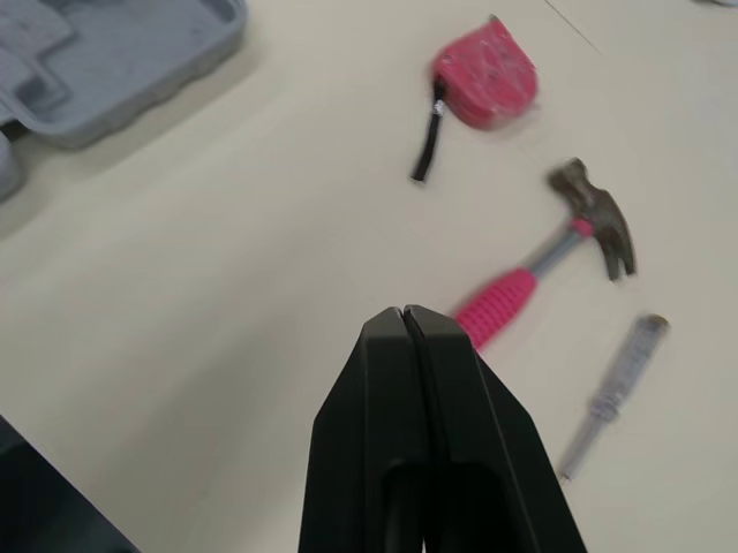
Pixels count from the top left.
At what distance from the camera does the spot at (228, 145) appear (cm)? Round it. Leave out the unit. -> 23
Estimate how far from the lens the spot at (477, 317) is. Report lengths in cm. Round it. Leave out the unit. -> 22
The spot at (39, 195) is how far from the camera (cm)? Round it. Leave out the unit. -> 20
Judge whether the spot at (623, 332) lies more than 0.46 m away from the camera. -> No.
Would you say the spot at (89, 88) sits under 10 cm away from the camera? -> No.
